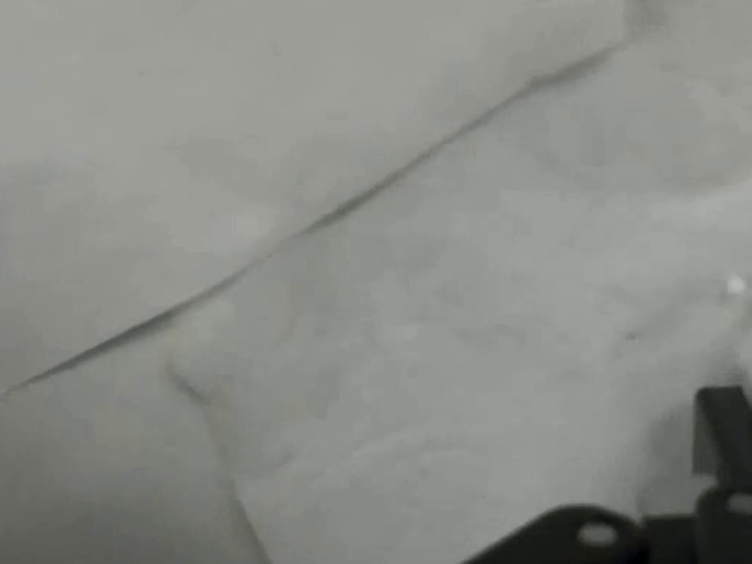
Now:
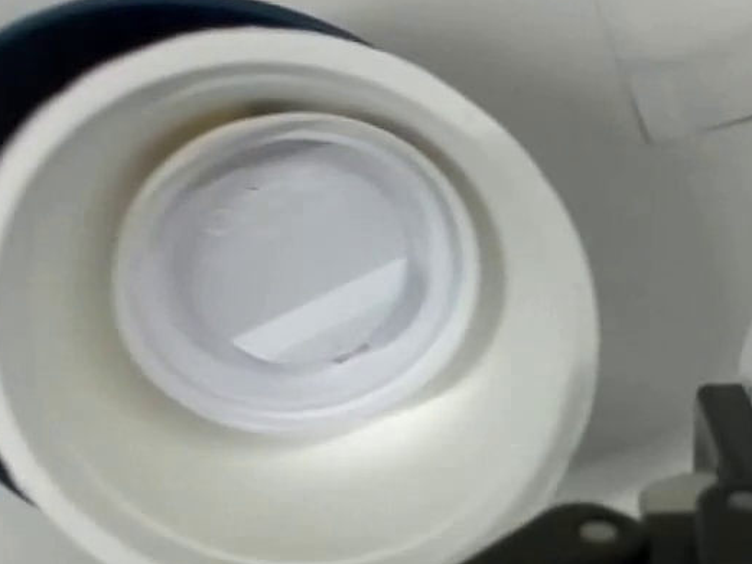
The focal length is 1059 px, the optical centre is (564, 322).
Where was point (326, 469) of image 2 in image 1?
out of view
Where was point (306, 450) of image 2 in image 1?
out of view
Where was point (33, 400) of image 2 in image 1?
out of view
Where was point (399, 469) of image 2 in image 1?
out of view
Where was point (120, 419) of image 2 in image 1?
out of view
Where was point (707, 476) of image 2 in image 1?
on the gripper
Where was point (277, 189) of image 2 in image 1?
out of view
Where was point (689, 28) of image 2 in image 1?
out of view
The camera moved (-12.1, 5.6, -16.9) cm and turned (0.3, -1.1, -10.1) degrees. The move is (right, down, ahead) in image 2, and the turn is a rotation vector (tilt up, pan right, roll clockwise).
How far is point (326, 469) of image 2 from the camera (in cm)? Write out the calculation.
In image 1: out of view, so can't triangulate
Estimated depth ≈ 30.6 cm
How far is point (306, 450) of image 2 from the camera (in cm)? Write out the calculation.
In image 1: out of view, so can't triangulate
Estimated depth ≈ 30.6 cm
